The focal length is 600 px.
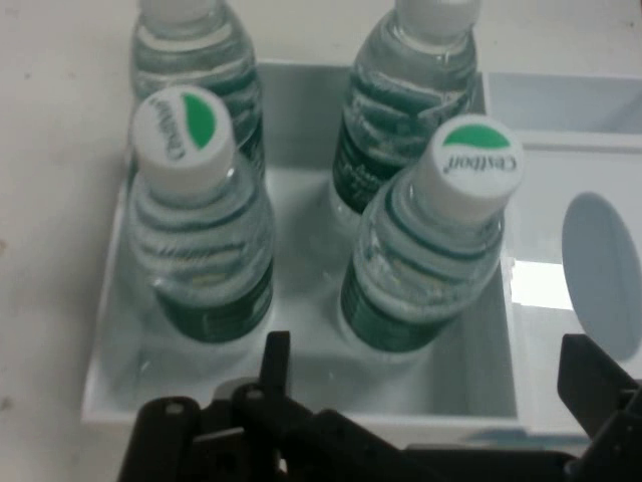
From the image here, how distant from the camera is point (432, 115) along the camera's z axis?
0.267 meters

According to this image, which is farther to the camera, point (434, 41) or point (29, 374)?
point (29, 374)

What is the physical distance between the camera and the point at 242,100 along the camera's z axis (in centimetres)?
27.5

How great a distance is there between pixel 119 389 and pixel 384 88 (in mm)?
196

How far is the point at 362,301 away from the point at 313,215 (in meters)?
0.122

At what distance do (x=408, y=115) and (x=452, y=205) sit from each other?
0.275 feet

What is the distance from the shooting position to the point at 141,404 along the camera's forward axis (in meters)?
0.341

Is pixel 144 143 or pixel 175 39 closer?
pixel 144 143

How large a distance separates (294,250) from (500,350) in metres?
0.141

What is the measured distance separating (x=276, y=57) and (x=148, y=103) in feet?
0.866

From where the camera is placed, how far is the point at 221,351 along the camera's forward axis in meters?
0.343

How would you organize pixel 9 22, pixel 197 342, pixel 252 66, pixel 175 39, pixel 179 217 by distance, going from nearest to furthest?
pixel 179 217 < pixel 175 39 < pixel 252 66 < pixel 197 342 < pixel 9 22

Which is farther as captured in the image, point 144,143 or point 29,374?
point 29,374

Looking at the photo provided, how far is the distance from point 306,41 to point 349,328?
9.00 inches

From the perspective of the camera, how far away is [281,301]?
1.206 ft

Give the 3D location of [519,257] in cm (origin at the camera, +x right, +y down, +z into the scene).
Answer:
(10.0, 0.9, 30.9)

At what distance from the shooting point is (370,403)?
34.8 centimetres

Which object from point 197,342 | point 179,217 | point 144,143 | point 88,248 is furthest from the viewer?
point 88,248

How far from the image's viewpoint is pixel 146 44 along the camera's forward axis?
24.7 centimetres

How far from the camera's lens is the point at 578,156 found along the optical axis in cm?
33.2

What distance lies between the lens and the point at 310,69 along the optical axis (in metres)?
0.342

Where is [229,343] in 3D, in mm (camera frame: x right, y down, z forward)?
(-49, 55, 325)

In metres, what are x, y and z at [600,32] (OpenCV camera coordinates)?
(0.212, -0.158, 0.465)
